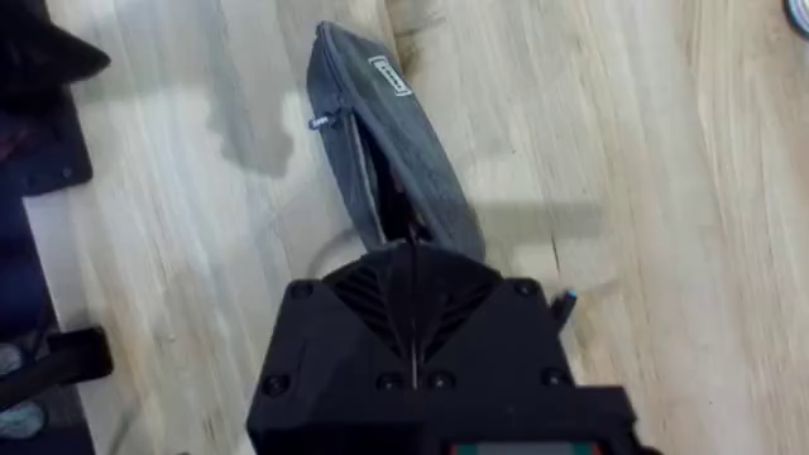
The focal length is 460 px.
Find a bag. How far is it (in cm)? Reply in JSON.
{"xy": [392, 168], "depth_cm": 30.2}
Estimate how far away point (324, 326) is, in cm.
14.8
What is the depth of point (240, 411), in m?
0.42
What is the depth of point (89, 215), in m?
0.41
